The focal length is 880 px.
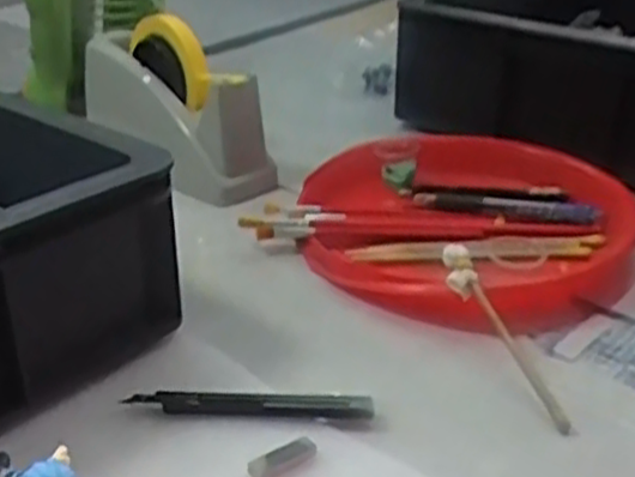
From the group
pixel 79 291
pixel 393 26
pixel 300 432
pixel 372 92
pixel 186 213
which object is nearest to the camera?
pixel 300 432

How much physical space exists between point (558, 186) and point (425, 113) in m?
0.211

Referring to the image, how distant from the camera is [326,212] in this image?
0.687 meters

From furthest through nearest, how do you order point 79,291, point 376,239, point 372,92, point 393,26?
point 372,92 > point 393,26 > point 376,239 > point 79,291

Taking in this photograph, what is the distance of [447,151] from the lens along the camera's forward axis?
874mm

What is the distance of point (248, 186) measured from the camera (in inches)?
29.95

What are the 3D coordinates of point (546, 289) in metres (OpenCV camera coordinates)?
(0.158, 0.035, 0.615)

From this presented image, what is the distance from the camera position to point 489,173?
32.77 inches

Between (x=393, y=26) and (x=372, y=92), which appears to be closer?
(x=393, y=26)

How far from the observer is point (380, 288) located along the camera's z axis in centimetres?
60.4

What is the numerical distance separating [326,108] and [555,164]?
0.439 m

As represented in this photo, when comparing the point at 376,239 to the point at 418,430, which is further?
the point at 376,239

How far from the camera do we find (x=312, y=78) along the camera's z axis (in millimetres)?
1123

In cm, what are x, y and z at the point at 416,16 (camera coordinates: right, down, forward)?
(9.2, -20.8, 84.4)

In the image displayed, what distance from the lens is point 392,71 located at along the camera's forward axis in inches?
37.69

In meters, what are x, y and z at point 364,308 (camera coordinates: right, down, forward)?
(0.032, 0.048, 0.605)

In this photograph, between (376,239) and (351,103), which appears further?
(351,103)

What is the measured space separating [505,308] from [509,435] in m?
0.154

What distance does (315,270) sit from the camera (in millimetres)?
644

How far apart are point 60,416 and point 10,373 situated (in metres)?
0.038

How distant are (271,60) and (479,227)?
1.911 feet

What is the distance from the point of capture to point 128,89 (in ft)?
2.700

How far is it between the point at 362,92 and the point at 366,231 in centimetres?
39.4
